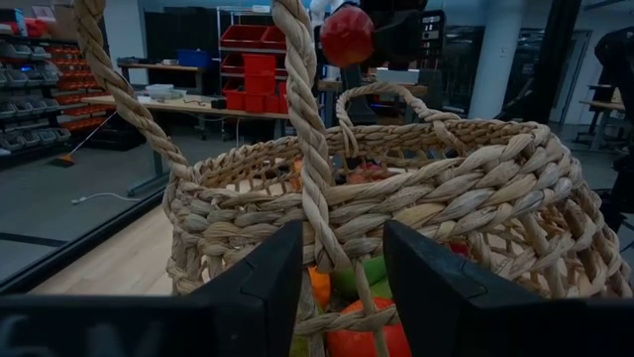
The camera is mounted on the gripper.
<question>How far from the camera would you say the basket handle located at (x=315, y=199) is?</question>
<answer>The basket handle located at (x=315, y=199) is at a depth of 122mm.</answer>
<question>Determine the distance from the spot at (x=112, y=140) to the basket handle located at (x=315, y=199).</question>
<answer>Going straight from the spot at (x=112, y=140) to the basket handle located at (x=315, y=199) covers 4206mm.</answer>
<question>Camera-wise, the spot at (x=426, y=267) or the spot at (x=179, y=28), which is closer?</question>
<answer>Of the spot at (x=426, y=267) and the spot at (x=179, y=28), the shallower in depth is the spot at (x=426, y=267).</answer>
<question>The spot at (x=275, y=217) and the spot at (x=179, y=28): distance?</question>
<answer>The spot at (x=179, y=28) lies at a distance from the spot at (x=275, y=217) of about 4952mm.</answer>
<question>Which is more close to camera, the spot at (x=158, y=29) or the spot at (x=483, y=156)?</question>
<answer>Comparing the spot at (x=158, y=29) and the spot at (x=483, y=156), the smaller distance from the camera belongs to the spot at (x=483, y=156).</answer>
